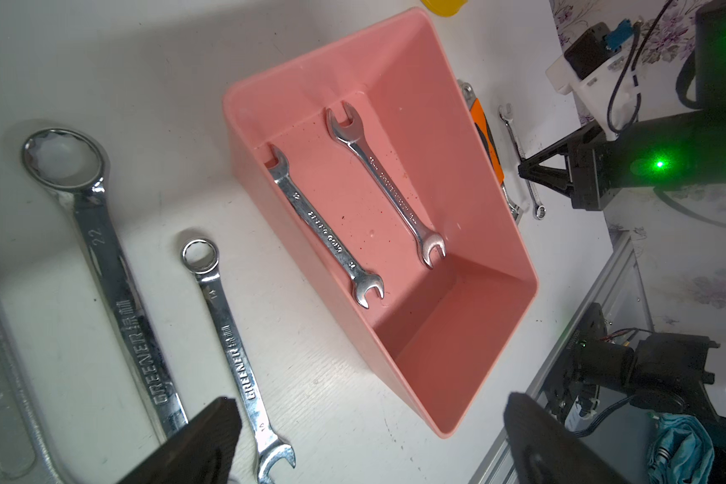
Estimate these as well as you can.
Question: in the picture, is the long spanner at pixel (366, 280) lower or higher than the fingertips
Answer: In the picture, the long spanner at pixel (366, 280) appears higher than the fingertips.

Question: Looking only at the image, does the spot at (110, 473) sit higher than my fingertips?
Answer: No.

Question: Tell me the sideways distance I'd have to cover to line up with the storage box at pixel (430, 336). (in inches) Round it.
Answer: It's 2 inches right.

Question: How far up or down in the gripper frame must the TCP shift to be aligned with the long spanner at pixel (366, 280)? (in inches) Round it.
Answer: The gripper should go 2 inches down.

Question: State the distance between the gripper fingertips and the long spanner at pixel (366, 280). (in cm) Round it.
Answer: Around 16 centimeters, I'd say.

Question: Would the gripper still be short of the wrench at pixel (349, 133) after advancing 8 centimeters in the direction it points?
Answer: yes

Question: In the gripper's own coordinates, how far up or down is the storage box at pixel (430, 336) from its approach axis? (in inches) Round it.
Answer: The gripper should go 4 inches down.

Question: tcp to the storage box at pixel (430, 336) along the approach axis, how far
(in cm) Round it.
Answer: Roughly 15 centimeters ahead of the tips.

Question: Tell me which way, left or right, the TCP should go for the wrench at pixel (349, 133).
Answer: Should be left.

